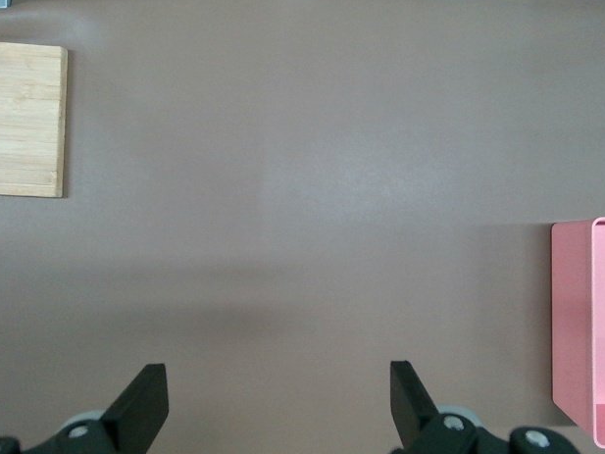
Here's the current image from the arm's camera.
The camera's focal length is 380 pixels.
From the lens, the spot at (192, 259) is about 62 cm away.
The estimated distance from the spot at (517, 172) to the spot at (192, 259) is 55 cm.
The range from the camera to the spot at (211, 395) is 62 cm.
